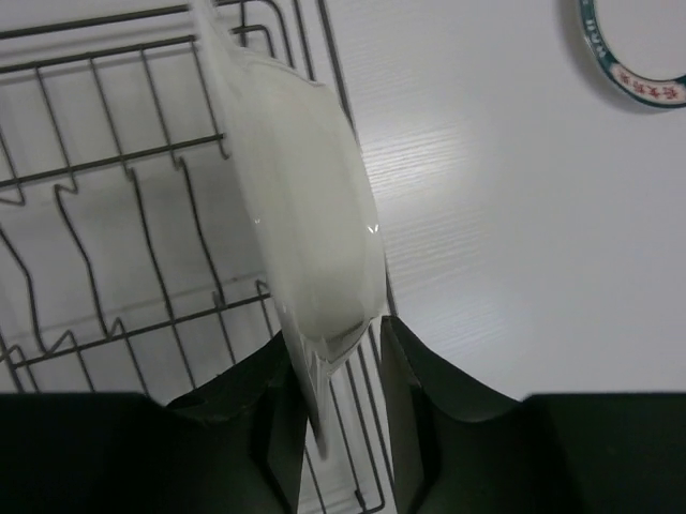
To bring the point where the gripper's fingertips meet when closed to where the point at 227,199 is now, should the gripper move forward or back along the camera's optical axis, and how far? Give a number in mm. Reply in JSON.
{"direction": "forward", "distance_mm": 146}

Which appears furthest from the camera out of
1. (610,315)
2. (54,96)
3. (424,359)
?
(610,315)

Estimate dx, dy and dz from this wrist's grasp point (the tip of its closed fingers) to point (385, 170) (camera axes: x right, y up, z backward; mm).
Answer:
(28, 90, -165)

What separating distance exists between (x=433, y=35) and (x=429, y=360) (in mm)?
284

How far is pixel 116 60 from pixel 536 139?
1.009 feet

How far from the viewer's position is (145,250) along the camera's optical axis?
0.948 feet

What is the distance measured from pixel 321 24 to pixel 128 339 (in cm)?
25.8

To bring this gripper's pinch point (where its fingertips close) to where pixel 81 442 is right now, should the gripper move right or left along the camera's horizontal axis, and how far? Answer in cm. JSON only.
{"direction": "left", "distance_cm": 1.7}

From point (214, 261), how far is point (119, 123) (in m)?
0.109

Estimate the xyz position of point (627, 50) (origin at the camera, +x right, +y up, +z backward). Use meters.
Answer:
(0.225, 0.172, -0.339)

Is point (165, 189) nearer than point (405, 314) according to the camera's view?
Yes

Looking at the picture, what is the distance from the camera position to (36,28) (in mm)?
256

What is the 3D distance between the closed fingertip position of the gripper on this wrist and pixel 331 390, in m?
0.198

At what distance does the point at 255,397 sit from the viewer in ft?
0.244

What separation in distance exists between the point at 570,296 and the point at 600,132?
139 millimetres

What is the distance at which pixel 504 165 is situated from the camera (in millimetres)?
332

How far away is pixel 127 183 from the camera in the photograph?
0.280 metres

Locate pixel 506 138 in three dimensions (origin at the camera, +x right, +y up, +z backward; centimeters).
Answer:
(12.2, 9.7, -32.9)

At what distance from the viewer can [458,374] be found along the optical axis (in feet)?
0.303

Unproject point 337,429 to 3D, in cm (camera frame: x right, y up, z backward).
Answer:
(-1.1, -13.4, -33.6)

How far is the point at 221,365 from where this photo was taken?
31.1 cm

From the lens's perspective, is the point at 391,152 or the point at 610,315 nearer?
the point at 391,152

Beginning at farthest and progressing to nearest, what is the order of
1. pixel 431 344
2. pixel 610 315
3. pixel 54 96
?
pixel 610 315, pixel 431 344, pixel 54 96

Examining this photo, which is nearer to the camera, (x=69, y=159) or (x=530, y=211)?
(x=69, y=159)

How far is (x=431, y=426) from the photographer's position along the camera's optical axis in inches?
2.11

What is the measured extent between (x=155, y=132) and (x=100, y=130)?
0.112 feet

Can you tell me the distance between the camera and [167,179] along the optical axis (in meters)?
0.285
